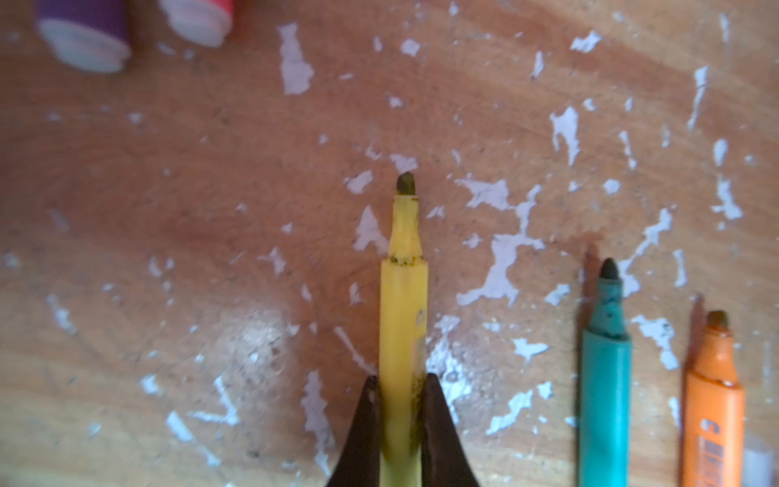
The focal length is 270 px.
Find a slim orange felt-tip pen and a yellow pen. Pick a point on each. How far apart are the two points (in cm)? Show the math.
Slim orange felt-tip pen: at (715, 391), depth ≈ 10.9 cm
Yellow pen: at (401, 435), depth ≈ 7.2 cm
Offset in the image plane ≈ 12.7 cm
Depth offset = 10.9 − 7.2 = 3.7 cm
Distance = √(offset in the image plane² + depth offset²) = √(12.7² + 3.7²) = 13.2 cm
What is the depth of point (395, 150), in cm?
9.2
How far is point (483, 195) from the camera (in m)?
0.098
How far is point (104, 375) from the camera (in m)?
0.085
